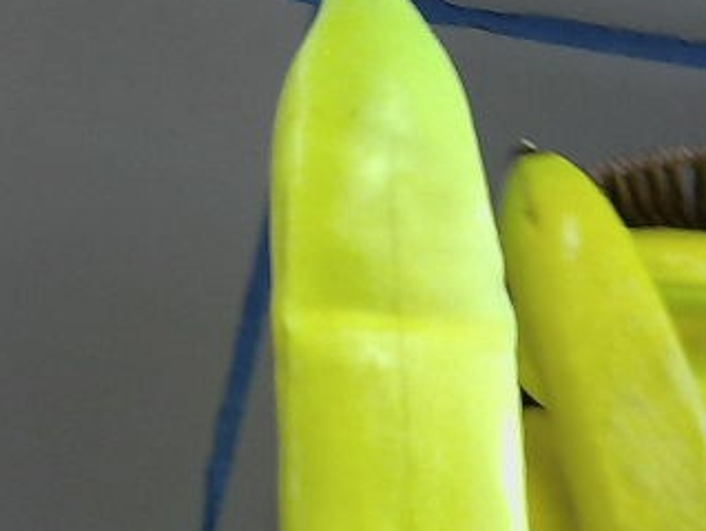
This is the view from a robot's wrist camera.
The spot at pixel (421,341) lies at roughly 0.121 m from the camera.
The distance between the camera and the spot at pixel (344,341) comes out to 0.121 m.
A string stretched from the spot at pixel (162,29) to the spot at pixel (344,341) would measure 0.327 m.
